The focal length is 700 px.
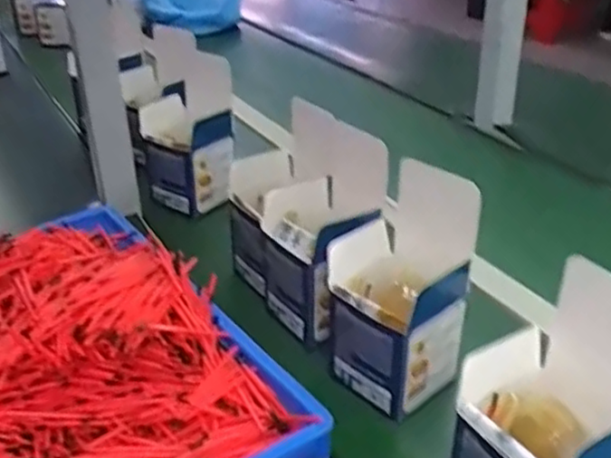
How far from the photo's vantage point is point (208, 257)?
0.83 m

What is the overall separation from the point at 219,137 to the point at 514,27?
0.48 m

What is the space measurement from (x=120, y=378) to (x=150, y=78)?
0.64m

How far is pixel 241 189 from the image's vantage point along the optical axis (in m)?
0.75

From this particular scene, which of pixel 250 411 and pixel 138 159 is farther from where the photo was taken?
pixel 138 159

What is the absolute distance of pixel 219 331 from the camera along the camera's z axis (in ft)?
1.91

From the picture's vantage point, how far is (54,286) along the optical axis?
1.857 ft

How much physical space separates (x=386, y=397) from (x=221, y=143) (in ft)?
1.49

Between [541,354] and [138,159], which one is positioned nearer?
[541,354]

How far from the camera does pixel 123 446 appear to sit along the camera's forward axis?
0.50 m

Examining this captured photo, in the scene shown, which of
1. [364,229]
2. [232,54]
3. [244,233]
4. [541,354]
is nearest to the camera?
[541,354]

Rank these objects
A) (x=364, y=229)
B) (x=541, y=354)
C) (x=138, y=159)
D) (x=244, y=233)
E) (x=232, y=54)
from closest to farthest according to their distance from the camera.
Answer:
(x=541, y=354) < (x=364, y=229) < (x=244, y=233) < (x=138, y=159) < (x=232, y=54)

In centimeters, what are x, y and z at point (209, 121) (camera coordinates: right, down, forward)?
(-12.0, -13.4, 87.6)

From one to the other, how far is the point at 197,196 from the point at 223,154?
0.253 feet

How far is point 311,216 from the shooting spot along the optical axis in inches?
27.37

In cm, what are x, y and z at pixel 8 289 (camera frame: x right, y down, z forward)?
(-24.1, 4.9, 56.9)

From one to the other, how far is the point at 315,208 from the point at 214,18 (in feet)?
3.93

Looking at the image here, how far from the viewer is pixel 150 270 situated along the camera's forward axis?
1.969 feet

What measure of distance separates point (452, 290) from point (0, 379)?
0.35m

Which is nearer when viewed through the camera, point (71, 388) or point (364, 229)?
point (71, 388)

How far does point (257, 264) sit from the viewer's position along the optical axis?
2.356 ft

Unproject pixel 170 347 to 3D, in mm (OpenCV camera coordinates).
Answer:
(-104, 91, 539)

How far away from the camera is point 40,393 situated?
507 millimetres
